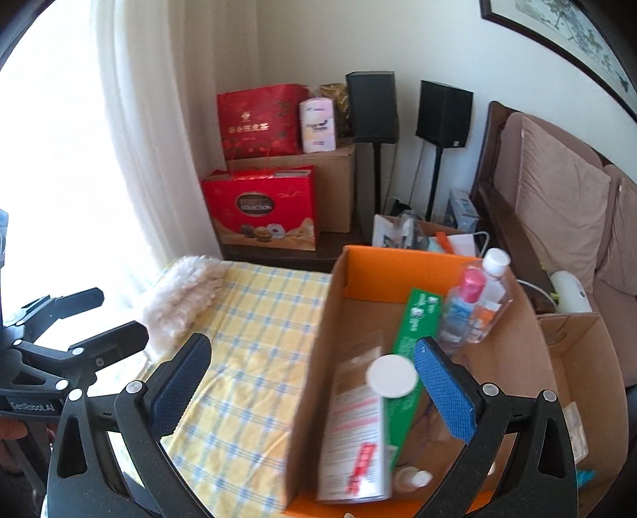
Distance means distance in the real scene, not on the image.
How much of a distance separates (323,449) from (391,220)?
67.8 cm

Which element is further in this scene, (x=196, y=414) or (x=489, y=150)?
(x=489, y=150)

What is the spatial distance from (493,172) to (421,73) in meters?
0.480

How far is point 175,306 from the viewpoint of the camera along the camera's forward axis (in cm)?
31.9

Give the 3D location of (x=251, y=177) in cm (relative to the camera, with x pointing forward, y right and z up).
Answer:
(61.3, -16.2, 23.2)

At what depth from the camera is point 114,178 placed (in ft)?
1.029

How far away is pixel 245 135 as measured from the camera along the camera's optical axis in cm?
60.9

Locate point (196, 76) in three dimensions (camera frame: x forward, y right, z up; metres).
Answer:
(0.455, -0.307, 0.500)

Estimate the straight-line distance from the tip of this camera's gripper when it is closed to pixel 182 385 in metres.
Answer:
0.074

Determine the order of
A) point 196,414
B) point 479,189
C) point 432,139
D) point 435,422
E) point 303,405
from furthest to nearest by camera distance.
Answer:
point 479,189 → point 432,139 → point 196,414 → point 435,422 → point 303,405

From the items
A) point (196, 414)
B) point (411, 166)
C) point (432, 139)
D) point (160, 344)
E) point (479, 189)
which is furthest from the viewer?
point (411, 166)

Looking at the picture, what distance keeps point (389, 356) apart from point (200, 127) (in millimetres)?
718

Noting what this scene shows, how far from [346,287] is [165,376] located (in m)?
0.301

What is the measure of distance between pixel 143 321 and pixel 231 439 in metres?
0.197

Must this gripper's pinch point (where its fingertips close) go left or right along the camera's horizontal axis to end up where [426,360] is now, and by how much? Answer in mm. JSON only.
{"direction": "right", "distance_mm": 48}

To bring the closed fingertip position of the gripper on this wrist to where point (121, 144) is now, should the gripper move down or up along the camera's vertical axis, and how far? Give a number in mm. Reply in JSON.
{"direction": "up", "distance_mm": 250}

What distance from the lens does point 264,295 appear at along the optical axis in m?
0.386

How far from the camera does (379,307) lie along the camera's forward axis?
34.8 centimetres

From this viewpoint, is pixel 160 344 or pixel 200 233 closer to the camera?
pixel 160 344

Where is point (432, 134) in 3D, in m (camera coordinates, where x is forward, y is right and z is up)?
(0.673, 0.409, 0.441)

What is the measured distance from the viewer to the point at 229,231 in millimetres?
746

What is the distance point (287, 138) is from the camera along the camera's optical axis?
613 mm

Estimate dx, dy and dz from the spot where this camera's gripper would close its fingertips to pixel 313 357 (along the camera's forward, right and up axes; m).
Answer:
(0.079, 0.000, -0.046)

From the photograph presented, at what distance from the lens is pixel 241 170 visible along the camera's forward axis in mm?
659

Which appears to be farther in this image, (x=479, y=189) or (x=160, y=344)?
(x=479, y=189)

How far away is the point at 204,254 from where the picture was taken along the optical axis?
647mm

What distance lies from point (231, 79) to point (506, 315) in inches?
36.27
